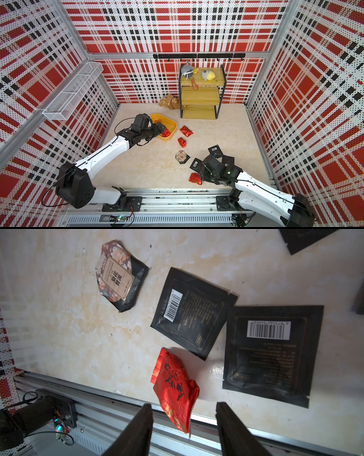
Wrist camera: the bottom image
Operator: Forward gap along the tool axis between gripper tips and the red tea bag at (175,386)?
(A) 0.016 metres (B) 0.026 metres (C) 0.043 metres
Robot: (C) 0.043 metres
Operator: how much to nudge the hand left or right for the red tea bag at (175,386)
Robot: 0.009 metres to the left
